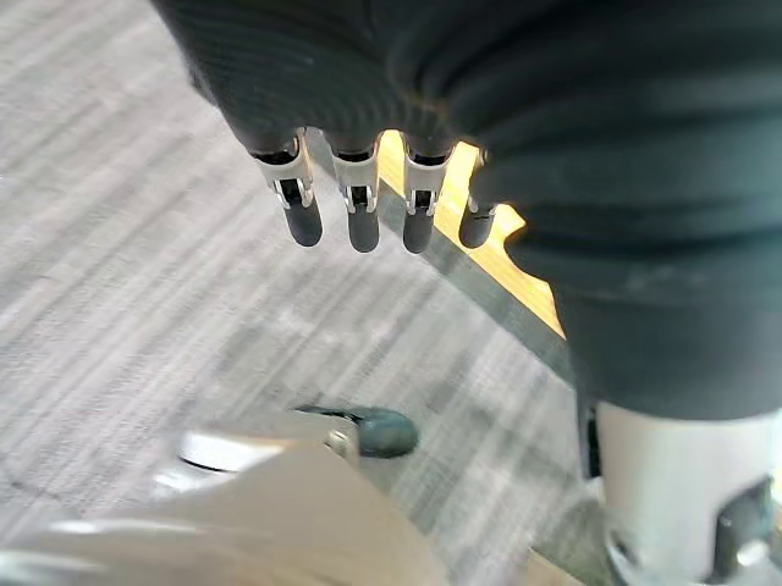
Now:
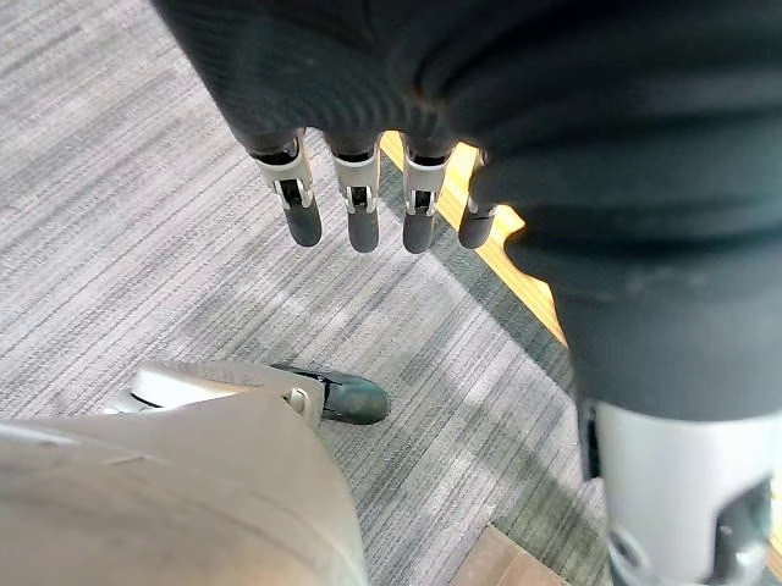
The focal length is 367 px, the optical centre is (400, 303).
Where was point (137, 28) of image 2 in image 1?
[148, 98]
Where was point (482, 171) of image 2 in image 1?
on the gripper
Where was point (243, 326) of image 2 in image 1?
[268, 369]
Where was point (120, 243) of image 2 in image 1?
[146, 301]
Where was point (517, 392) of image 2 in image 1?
[544, 411]
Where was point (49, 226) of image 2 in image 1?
[80, 291]
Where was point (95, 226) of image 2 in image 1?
[122, 287]
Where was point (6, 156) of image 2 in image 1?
[33, 229]
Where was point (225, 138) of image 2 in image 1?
[238, 191]
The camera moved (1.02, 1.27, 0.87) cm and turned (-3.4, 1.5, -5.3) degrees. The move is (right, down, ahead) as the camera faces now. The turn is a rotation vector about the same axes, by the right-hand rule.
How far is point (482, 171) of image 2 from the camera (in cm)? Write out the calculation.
Same point in image 1: it moves with the camera, so can't triangulate
Depth: about 6.7 cm
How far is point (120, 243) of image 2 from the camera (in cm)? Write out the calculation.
Same point in image 1: (146, 301)
Lens distortion: small
Corrected for the turn = (146, 301) rotated by (3.4, -1.5, 5.3) degrees = (133, 255)
Shift in x = 133 - 120 = 13 px
Pixels from centre = 133 - 400 = -267 px
Depth = (focal length * move right - pixels from centre * move ahead) / shift = (367 * 1.02 - (-267) * 0.87) / 13 = (374.34 - (-232.29)) / 13 = 606.63 / 13 = 46.7 cm
